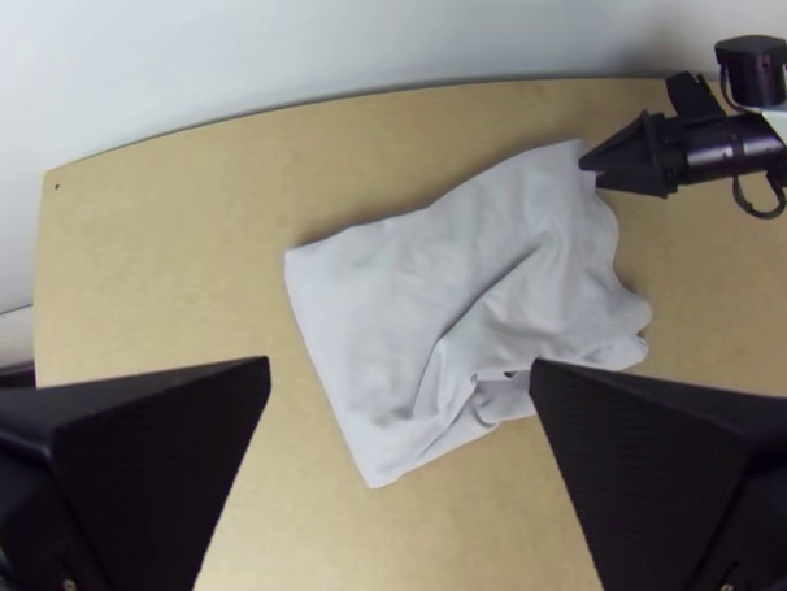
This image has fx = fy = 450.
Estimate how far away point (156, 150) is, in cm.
42.5
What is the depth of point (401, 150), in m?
0.455
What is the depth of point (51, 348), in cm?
33.1
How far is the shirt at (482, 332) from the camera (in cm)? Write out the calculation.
True size: about 19.7 cm
Edges: (428, 205), (518, 418)
Apparent size = sqrt((518 - 428)^2 + (418 - 205)^2) = 231 px
Distance from the camera = focal length * true size / apparent size = 450 * 19.7 / 231 = 38.4 cm
